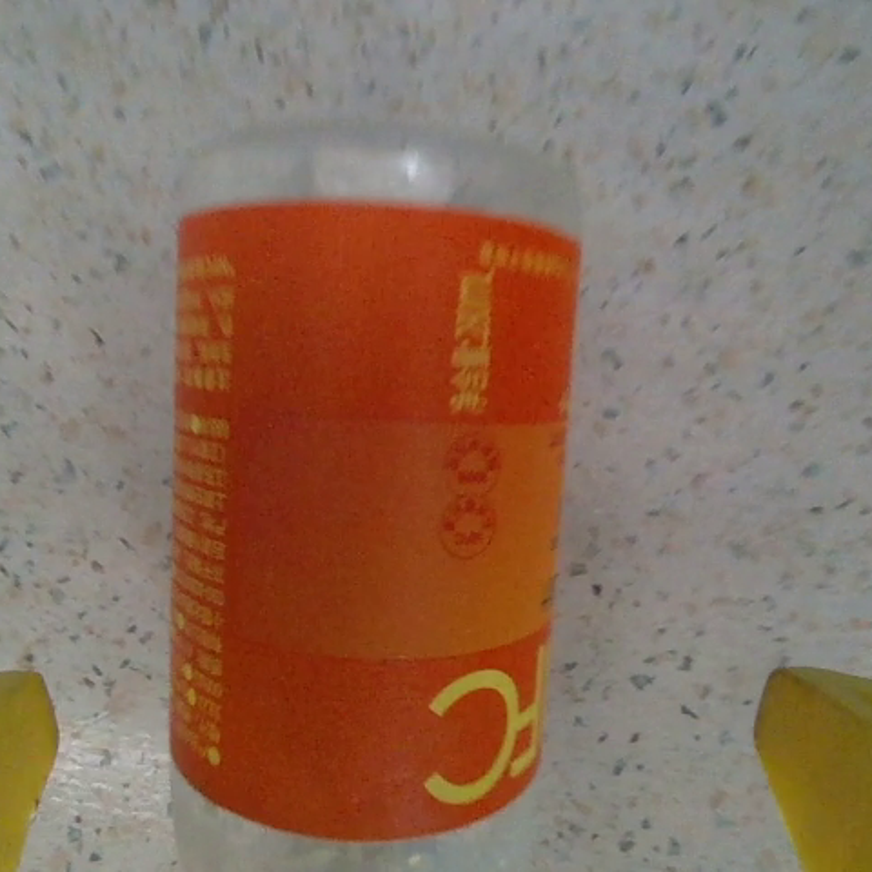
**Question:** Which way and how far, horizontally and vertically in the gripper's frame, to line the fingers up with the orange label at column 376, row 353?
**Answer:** 0.3 cm left / 4.6 cm up

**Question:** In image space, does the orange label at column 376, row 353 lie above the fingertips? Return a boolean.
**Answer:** True

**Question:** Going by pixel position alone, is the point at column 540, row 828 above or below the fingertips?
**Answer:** Below

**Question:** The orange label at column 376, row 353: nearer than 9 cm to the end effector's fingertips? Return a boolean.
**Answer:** True

